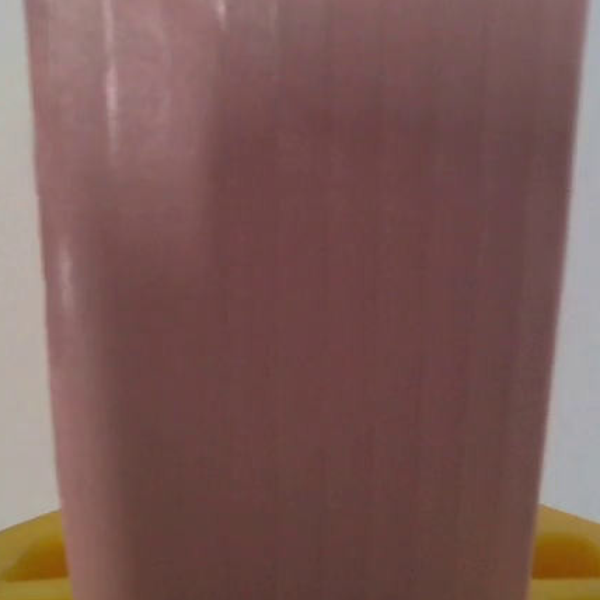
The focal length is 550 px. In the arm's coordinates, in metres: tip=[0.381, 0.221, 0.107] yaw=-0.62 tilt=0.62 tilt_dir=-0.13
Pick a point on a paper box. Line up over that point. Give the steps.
Paper box: pixel (311, 275)
Spot straight below the gripper: (147, 359)
Error right in the picture ≈ -0.016 m (as if seen from straight overhead; perspective puts the point's pixel right of the landing spot)
Error up in the picture ≈ 0.043 m
Picture right, in the arm's axes = (cos(yaw), sin(yaw)) = (cos(-0.62), sin(-0.62)) = (0.814, -0.581)
Picture up, in the arm's axes = (-sin(yaw), cos(yaw)) = (0.581, 0.814)
Move = error right * picture right + error up * picture up = -0.016 * (0.814, -0.581) + 0.043 * (0.581, 0.814) = (0.012, 0.044) m
New position = tip + move = (0.381, 0.221) + (0.012, 0.044) = (0.393, 0.265) m
Length of the move = sqrt(0.012^2 + 0.044^2) = 0.046 m
Already lined up (within 0.02 m)? 0.046 >= 0.02, so no
